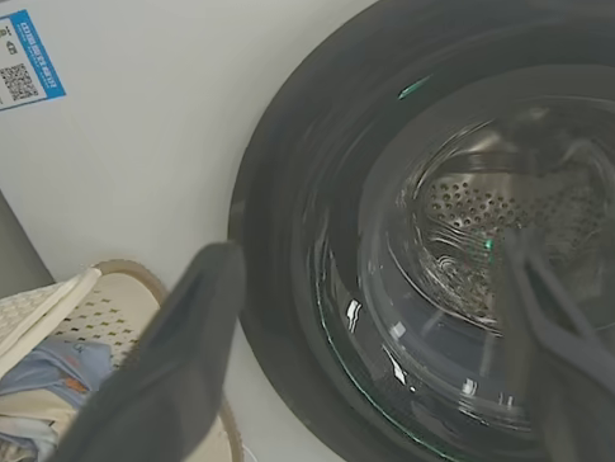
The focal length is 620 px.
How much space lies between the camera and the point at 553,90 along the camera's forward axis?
40.6 cm

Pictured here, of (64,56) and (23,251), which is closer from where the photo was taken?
(64,56)

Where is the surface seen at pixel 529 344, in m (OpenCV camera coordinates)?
(0.029, 0.015, 0.080)

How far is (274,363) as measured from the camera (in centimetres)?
53.5

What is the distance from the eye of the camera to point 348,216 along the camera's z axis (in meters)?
0.48

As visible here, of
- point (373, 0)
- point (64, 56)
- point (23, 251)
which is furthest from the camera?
point (23, 251)

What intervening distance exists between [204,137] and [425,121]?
17.0 centimetres

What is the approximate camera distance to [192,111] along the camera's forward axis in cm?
47.8

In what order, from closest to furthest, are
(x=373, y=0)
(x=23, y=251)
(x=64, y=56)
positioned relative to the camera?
(x=373, y=0) < (x=64, y=56) < (x=23, y=251)

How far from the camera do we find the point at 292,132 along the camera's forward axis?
0.43 m

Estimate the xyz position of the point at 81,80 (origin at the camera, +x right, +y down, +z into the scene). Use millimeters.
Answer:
(-170, -114, 488)

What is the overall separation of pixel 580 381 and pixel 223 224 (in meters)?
0.47

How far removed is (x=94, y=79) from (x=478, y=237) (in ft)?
1.08

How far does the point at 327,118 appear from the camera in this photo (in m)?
0.42

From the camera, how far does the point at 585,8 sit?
0.35m

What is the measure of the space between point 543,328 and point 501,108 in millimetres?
381

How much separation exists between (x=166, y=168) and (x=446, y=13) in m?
0.26

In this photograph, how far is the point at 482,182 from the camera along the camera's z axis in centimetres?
49.0

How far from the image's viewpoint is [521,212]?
0.49 m

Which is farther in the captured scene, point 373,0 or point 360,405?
point 360,405

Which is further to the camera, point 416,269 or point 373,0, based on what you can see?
point 416,269

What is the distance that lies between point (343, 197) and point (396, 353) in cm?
16.1

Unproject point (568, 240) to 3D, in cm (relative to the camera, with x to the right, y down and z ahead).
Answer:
(21.6, 0.9, 49.5)
